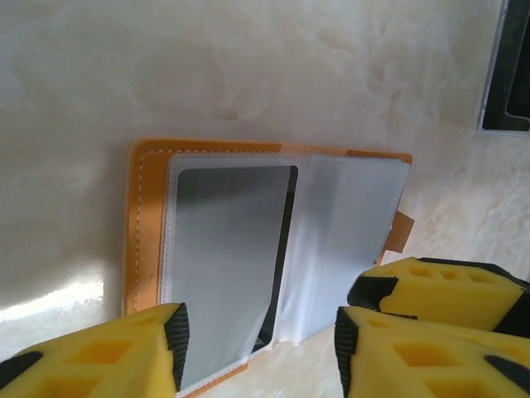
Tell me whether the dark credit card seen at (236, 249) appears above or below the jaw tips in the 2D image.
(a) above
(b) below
(a) above
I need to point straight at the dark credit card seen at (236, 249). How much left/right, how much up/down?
1.0 centimetres to the left and 0.2 centimetres up
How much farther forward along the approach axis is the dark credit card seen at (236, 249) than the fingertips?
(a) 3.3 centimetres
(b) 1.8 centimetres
(a) 3.3 centimetres
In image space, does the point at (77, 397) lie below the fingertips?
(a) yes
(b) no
(a) yes
